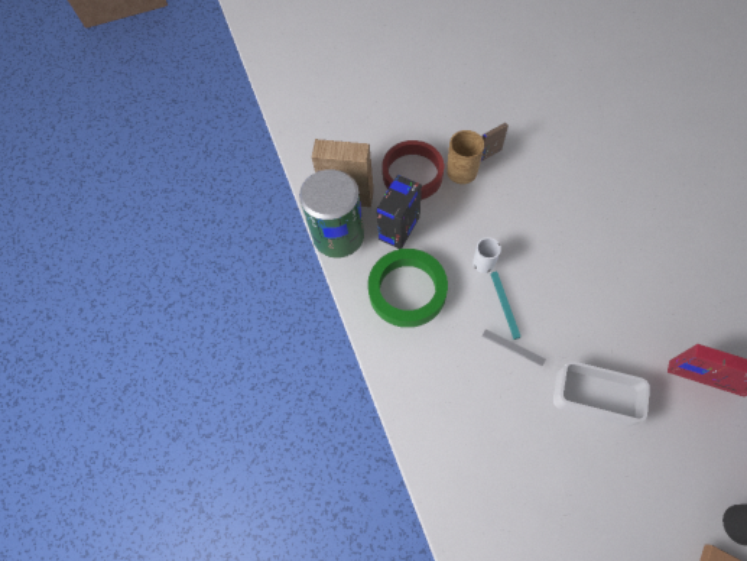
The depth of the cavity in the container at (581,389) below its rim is 0.028 metres.
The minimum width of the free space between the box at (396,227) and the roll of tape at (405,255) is 0.011 metres.
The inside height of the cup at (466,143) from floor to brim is 0.056 metres.
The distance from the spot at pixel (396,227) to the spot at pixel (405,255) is 0.042 metres.
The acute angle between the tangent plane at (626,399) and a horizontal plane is 0 deg.
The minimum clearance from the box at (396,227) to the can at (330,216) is 0.021 metres.
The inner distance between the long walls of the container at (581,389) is 0.047 metres.
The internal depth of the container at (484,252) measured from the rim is 0.040 metres.
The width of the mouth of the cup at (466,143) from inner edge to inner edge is 0.044 metres.
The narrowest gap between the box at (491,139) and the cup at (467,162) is 0.008 metres.
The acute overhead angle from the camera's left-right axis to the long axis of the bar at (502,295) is 77 deg.
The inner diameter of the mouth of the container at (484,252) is 0.028 metres.
